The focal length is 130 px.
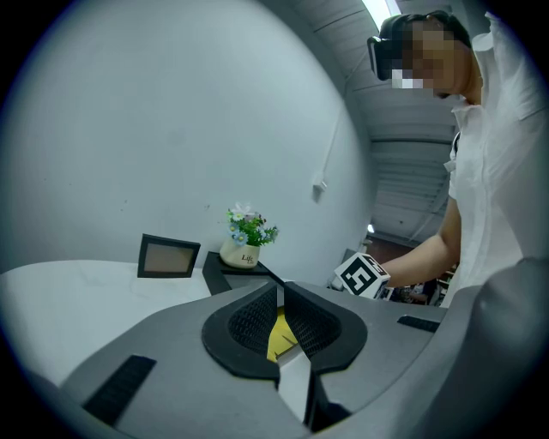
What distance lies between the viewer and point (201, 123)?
0.319 m

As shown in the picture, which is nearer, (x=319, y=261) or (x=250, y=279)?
(x=250, y=279)

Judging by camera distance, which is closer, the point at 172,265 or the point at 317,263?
the point at 172,265

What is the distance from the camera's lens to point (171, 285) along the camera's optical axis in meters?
0.258

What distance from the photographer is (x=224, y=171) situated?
1.346 ft

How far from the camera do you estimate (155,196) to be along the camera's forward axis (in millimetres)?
293

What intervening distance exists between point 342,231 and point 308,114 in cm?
105.7

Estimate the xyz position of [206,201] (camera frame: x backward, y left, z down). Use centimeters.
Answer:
(-39.5, 22.9, -5.6)

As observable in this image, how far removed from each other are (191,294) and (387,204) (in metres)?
3.905

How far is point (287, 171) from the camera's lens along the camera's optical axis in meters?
0.590

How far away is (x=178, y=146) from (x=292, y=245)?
686 millimetres

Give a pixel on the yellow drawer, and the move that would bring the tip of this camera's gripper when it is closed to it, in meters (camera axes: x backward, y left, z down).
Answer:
(279,335), offset (-0.135, 0.000, 0.221)

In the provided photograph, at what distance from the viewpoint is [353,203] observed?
1.262 m

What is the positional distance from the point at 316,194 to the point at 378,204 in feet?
10.650

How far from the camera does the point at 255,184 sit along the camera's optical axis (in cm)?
49.9

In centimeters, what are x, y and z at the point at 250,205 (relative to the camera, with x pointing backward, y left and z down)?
(-50.4, 10.2, -5.4)

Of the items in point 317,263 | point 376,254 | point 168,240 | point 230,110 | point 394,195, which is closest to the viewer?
point 168,240

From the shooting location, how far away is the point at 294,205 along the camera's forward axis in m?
0.669
